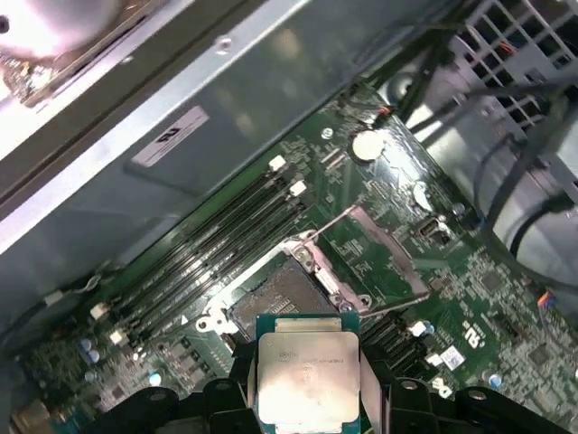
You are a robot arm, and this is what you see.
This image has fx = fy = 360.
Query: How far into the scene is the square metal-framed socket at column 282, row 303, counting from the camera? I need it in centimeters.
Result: about 23.8 cm
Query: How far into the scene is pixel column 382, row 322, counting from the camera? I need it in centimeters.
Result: about 23.6 cm
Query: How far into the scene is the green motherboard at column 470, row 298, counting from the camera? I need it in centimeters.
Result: about 23.9 cm
